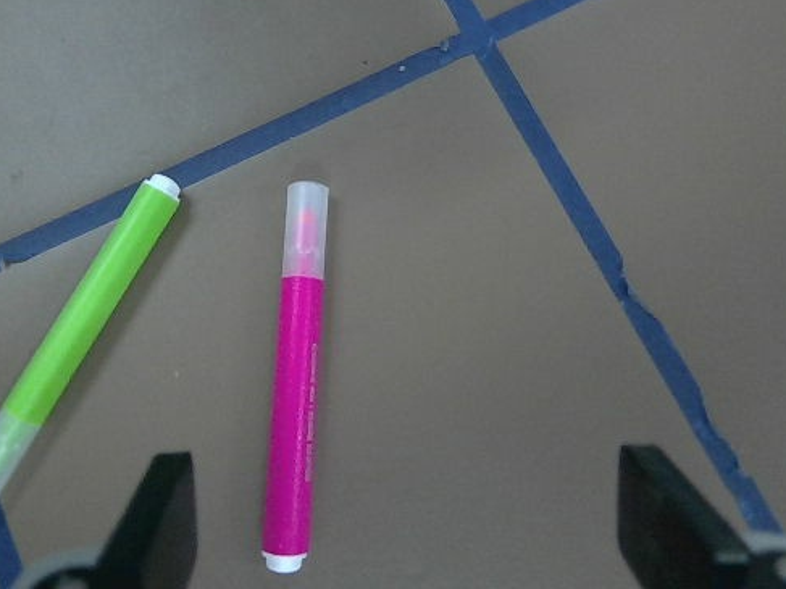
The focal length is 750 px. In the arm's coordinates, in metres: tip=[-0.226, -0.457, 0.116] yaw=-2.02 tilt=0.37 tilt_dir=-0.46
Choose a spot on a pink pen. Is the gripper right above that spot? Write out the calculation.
Pink pen: pixel (291, 436)
Going straight down, the gripper lands at: (382, 444)
Offset right in the picture ≈ -0.032 m
Offset up in the picture ≈ 0.004 m
Picture right, in the arm's axes = (cos(yaw), sin(yaw)) = (cos(-2.02), sin(-2.02)) = (-0.434, -0.901)
Picture up, in the arm's axes = (-sin(yaw), cos(yaw)) = (0.901, -0.434)
Move = offset right · picture right + offset up · picture up = -0.032 · (-0.434, -0.901) + 0.004 · (0.901, -0.434) = (0.017, 0.027) m
Goal = tip + move = (-0.226, -0.457) + (0.017, 0.027) = (-0.209, -0.430) m
Distance to move = √(0.017² + 0.027²) = 0.032 m
Lined up (within 0.02 m)? 0.032 ≥ 0.02, so no
